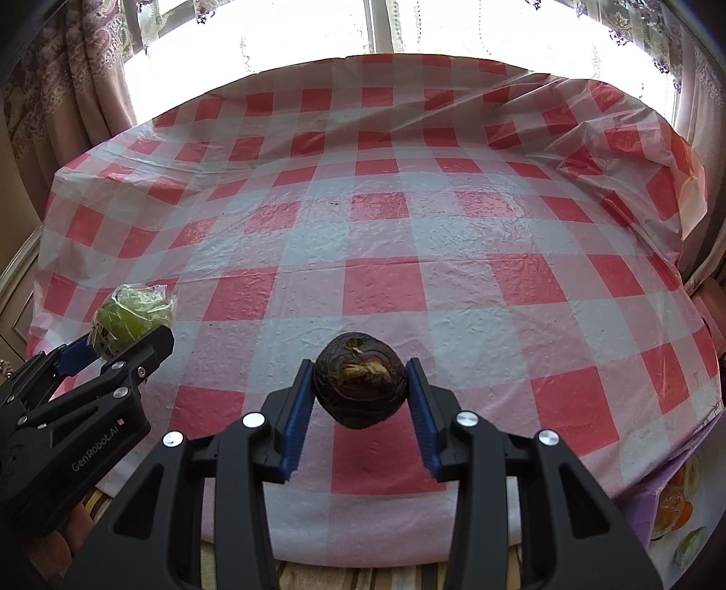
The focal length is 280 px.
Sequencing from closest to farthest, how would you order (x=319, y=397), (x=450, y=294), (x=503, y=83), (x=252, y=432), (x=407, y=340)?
(x=252, y=432) < (x=319, y=397) < (x=407, y=340) < (x=450, y=294) < (x=503, y=83)

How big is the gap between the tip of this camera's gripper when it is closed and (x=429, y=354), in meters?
0.050

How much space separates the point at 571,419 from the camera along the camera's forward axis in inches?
4.63

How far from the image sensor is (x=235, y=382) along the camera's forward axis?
0.161 m

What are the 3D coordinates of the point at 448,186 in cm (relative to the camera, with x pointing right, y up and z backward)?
(10.1, 13.1, -29.7)

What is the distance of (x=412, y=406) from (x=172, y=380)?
0.170 m

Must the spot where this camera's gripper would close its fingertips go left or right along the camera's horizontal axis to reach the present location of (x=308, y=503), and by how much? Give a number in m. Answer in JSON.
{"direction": "left", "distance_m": 0.028}

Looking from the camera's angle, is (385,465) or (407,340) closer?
(385,465)

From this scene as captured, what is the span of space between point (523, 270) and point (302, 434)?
199 millimetres

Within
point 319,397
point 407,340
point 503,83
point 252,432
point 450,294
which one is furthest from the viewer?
point 503,83

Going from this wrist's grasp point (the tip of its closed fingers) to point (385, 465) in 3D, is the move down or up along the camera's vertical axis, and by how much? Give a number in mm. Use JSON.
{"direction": "down", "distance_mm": 47}

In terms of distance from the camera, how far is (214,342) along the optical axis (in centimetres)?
18.3

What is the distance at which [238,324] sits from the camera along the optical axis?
0.630ft

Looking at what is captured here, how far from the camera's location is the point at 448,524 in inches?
3.75

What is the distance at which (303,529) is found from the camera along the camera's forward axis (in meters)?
0.100

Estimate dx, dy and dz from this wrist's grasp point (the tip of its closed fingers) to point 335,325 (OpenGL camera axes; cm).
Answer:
(-1.9, 1.9, -5.4)

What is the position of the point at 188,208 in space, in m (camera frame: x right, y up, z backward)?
(-0.267, 0.138, -0.354)

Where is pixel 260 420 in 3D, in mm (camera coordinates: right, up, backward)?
(-31, -38, -77)

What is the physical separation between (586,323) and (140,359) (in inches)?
11.05

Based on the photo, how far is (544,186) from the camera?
0.973ft

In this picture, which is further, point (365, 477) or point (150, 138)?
point (150, 138)

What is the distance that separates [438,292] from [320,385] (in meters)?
0.116

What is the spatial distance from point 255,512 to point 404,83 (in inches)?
23.21

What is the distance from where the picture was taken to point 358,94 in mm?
420

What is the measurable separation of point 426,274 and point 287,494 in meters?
0.172

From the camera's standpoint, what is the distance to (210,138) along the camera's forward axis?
417 mm

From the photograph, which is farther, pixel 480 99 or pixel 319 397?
pixel 480 99
